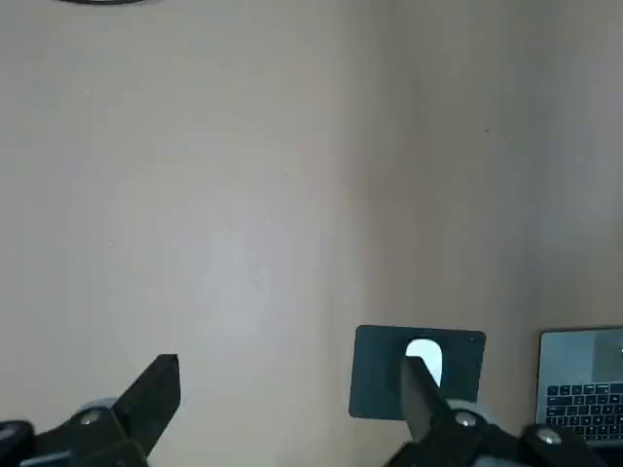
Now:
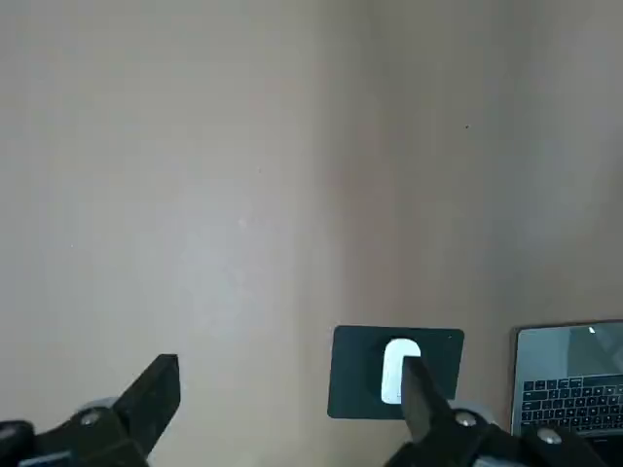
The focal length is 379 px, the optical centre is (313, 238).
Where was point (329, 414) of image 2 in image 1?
[350, 414]
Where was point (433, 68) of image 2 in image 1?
[454, 74]
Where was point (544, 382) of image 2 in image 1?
[569, 387]
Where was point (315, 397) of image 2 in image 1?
[337, 396]
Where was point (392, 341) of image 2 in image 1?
[413, 341]
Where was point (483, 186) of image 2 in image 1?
[504, 189]
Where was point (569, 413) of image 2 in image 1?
[596, 421]
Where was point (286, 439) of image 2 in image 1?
[308, 437]
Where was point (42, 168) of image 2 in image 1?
[84, 171]
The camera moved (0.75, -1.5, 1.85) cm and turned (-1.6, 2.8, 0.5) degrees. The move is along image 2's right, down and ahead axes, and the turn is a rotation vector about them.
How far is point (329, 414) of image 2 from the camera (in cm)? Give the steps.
Match in image 1: (350, 414)
Lens distortion: small
Corrected for the turn = (350, 414) rotated by (1.6, -2.8, -0.5) degrees = (332, 400)
Parallax in y = 400 - 414 = -14 px
Pixels from centre = 400 - 238 = 162 px
Depth = (focal length × move down - pixels from centre × move ahead) / parallax = (379 × (-1.5) - 162 × 1.85) / (-14) = (-568.5 - 299.7) / (-14) = -868.2 / (-14) = 62.0 cm
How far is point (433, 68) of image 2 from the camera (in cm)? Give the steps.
Match in image 1: (454, 74)
Lens distortion: small
Corrected for the turn = (454, 74) rotated by (1.6, -2.8, -0.5) degrees = (433, 63)
Parallax in y = 63 - 68 = -5 px, too small to triangulate
Depth by eye ≈ 51.4 cm
